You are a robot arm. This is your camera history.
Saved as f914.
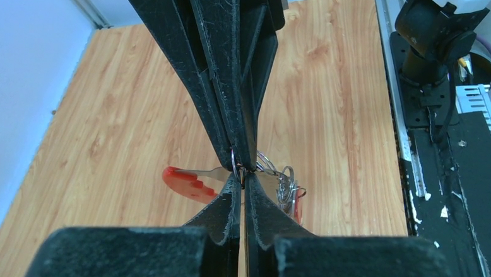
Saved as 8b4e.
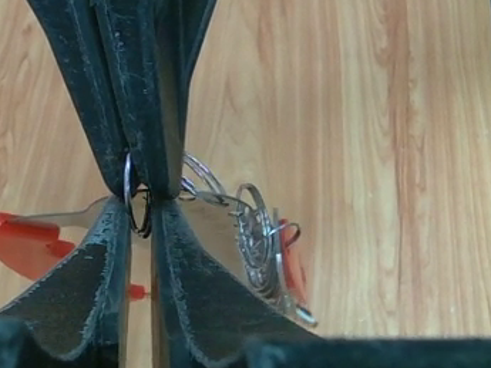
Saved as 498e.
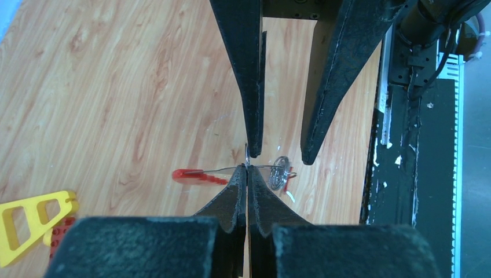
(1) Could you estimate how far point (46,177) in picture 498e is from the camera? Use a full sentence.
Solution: Relative to the camera, point (46,177) in picture 498e sits at a depth of 41.1 cm.
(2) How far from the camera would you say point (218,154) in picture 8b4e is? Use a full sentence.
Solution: Along the camera's viewing axis, point (218,154) in picture 8b4e is 44.7 cm out.
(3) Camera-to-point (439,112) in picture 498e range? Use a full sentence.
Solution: The range from the camera to point (439,112) in picture 498e is 39.4 cm.
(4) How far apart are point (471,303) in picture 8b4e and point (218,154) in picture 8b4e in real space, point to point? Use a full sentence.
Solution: The actual distance between point (471,303) in picture 8b4e and point (218,154) in picture 8b4e is close to 18.5 cm.
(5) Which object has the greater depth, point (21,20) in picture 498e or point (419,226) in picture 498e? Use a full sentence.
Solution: Between point (21,20) in picture 498e and point (419,226) in picture 498e, the object deeper in the scene is point (21,20) in picture 498e.
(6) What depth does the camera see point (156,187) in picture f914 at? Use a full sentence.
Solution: The camera is separated from point (156,187) in picture f914 by 47.3 cm.
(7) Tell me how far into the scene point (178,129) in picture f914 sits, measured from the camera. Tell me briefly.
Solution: Point (178,129) in picture f914 sits 52.2 cm from the camera.
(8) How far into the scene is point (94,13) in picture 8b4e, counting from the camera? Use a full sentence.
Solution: Along the camera's viewing axis, point (94,13) in picture 8b4e is 11.1 cm out.
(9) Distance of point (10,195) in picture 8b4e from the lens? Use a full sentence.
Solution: Point (10,195) in picture 8b4e has a depth from the camera of 45.0 cm.
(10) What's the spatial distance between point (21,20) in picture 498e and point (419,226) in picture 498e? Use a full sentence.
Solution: Measured in 3D, the distance from point (21,20) in picture 498e to point (419,226) in picture 498e is 79.6 cm.
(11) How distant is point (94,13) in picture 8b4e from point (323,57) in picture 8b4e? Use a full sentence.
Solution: The distance from point (323,57) in picture 8b4e to point (94,13) in picture 8b4e is 37.2 cm.
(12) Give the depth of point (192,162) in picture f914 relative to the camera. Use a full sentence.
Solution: Measured from the camera, point (192,162) in picture f914 is 48.0 cm away.
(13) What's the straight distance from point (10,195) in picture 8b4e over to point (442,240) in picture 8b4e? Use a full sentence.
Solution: The distance separating point (10,195) in picture 8b4e and point (442,240) in picture 8b4e is roughly 30.2 cm.
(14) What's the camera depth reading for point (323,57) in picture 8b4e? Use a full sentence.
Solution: From where the picture was taken, point (323,57) in picture 8b4e is about 46.8 cm away.
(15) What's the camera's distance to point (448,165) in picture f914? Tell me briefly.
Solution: The depth of point (448,165) in picture f914 is 37.5 cm.
